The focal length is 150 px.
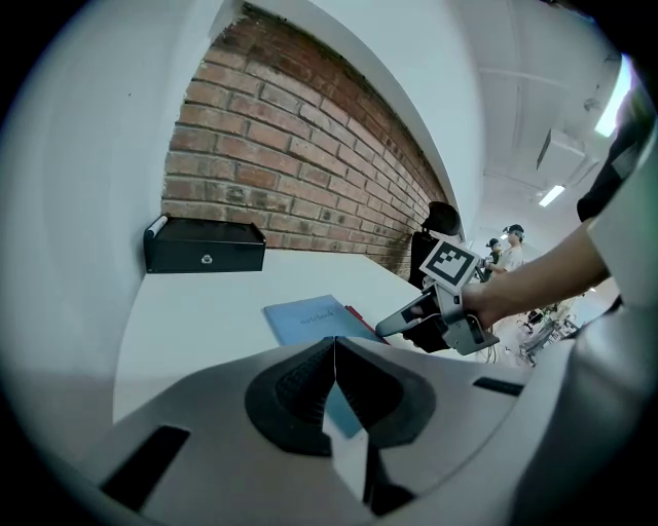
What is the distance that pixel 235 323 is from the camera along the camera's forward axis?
0.199 metres

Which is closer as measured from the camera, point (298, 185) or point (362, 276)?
point (298, 185)

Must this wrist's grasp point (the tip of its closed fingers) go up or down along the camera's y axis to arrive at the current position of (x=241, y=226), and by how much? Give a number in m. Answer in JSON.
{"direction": "up", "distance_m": 0.147}

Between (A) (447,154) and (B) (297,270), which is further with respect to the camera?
(A) (447,154)

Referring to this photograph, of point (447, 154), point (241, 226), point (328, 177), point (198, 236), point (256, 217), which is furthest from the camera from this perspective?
point (447, 154)

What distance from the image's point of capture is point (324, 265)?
0.512 metres

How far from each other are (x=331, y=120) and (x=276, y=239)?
440 mm

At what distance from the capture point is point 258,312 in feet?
0.772

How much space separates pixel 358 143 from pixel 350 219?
1.019ft

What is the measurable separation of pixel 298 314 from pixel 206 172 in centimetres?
39.5

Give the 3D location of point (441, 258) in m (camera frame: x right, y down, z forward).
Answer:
(0.157, -0.004, 0.194)

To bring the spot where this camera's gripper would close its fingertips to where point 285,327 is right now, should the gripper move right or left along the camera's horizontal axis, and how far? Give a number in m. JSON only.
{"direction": "left", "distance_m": 0.076}

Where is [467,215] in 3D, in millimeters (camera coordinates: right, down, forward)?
(1994, -677, 1798)

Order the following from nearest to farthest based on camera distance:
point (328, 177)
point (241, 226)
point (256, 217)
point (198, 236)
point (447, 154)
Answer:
point (198, 236)
point (241, 226)
point (256, 217)
point (328, 177)
point (447, 154)

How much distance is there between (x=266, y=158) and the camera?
0.361m

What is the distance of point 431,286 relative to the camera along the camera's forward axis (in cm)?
19.1

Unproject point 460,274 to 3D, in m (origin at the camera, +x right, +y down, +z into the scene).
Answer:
(0.168, 0.018, 0.169)

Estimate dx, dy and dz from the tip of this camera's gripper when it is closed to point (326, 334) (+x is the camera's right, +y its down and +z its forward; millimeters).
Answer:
(-15, 61, 119)

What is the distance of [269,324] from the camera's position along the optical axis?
0.727 feet

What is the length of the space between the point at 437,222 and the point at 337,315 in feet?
3.000

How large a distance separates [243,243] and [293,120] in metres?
0.376

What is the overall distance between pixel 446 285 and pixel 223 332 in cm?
30.4

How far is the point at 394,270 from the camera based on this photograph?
122.2 cm

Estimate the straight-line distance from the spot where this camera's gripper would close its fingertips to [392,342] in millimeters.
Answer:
213

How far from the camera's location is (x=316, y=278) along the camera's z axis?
410mm

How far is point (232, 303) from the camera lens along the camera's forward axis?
0.230 metres
